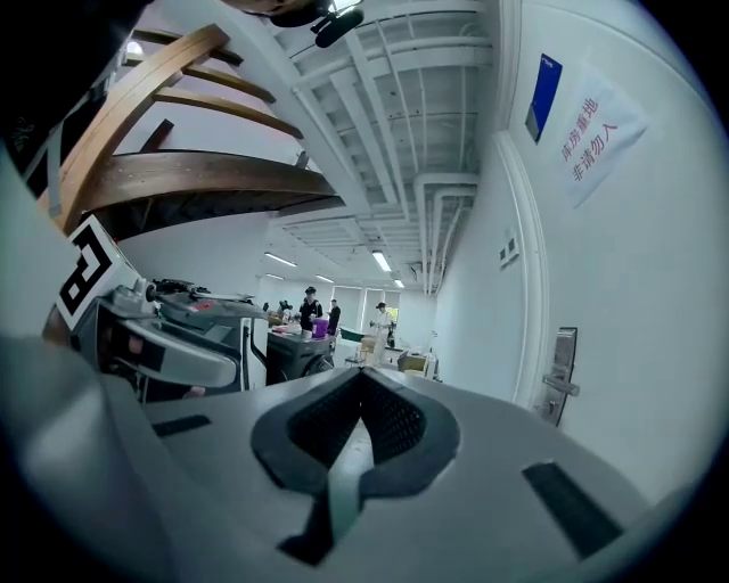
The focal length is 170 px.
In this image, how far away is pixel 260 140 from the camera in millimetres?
1916

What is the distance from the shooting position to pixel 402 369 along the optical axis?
3.078m

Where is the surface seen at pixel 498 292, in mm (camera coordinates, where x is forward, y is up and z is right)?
(770, -39, 717)

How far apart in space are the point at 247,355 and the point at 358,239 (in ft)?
8.326

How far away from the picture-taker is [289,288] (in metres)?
4.894

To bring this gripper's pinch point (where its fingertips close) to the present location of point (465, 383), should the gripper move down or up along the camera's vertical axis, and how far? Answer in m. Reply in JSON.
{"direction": "down", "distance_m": 0.714}

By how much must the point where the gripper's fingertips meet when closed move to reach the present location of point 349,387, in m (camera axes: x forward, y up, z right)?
(-0.023, -0.002, 0.000)

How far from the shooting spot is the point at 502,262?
2.291 feet

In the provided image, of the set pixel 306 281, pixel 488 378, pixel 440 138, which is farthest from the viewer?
pixel 306 281

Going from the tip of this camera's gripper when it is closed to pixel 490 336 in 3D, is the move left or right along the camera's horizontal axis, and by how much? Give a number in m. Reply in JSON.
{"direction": "right", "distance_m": 0.717}

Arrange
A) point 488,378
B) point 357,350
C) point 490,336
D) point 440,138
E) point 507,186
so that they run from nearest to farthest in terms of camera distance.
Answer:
point 507,186
point 488,378
point 490,336
point 440,138
point 357,350

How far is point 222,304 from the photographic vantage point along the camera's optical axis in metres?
0.783

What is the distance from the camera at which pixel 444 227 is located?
2.110 meters

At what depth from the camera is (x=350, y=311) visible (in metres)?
5.056

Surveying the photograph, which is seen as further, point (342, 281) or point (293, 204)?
point (342, 281)

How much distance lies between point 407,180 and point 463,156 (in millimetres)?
713

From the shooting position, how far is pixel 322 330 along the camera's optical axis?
5.339 ft

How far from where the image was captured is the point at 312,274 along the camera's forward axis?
5081mm

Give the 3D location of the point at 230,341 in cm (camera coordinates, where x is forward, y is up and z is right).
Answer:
(73.9, -29.2, -68.2)

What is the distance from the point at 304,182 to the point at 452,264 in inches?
95.47

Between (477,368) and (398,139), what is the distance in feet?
6.004

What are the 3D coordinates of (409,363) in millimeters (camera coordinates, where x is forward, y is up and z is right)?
(3096, -1536, 911)

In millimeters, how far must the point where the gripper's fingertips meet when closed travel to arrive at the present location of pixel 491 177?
1254

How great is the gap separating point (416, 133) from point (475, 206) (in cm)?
77.2

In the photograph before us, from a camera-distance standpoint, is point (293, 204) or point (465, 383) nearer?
point (465, 383)

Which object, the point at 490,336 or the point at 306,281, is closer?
the point at 490,336

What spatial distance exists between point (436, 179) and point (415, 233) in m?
1.649
